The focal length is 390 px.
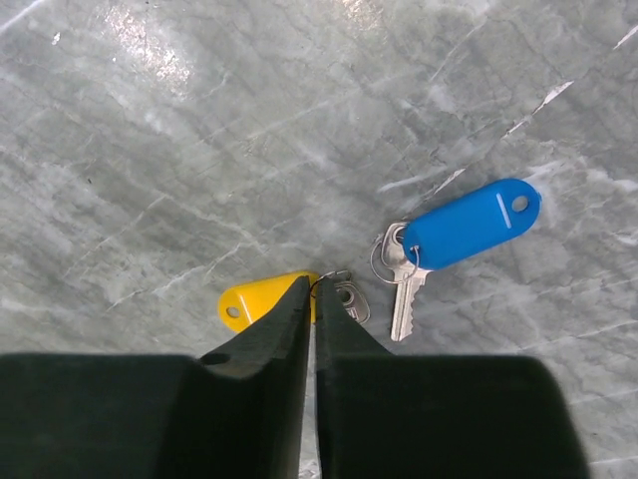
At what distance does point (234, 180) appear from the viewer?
0.143 m

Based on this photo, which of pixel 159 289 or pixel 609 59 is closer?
pixel 609 59

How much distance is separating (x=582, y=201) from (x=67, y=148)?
7.32 inches

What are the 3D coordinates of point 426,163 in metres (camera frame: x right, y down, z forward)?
(0.034, -0.025, 0.134)

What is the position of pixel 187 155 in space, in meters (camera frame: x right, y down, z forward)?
(-0.050, -0.030, 0.141)

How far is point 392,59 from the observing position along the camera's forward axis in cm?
12.3

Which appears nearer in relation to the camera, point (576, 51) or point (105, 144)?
point (576, 51)

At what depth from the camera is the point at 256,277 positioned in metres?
0.157

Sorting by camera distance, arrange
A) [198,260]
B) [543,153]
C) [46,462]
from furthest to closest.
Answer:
[198,260] > [543,153] > [46,462]

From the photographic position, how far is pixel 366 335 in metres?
0.090

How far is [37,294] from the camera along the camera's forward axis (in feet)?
0.560

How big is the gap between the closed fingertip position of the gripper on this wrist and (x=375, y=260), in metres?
0.026

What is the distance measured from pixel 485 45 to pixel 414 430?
0.123 meters

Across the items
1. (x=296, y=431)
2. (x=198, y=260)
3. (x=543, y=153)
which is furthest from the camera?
(x=198, y=260)

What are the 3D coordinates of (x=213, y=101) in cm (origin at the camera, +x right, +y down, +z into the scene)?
(-3.8, -4.6, 13.3)

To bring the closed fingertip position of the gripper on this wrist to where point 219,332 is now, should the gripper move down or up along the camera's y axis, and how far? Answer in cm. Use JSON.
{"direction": "down", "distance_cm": 2.3}

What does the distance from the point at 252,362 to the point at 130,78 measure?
0.111 metres

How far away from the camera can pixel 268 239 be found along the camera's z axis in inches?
5.93

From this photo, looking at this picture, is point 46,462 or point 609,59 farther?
point 609,59

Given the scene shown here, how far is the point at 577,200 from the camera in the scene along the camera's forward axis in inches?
5.30

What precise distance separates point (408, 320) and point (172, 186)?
4.13 inches

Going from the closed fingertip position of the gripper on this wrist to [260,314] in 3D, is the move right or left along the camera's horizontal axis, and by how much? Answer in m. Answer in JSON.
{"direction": "left", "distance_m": 0.021}

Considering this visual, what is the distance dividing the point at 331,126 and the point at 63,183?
105 millimetres

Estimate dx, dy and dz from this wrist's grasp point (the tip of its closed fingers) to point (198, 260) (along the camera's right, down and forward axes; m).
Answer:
(-0.046, -0.009, 0.007)

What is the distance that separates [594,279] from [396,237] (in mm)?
76

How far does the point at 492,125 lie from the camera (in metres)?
0.128

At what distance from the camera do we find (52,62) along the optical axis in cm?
13.2
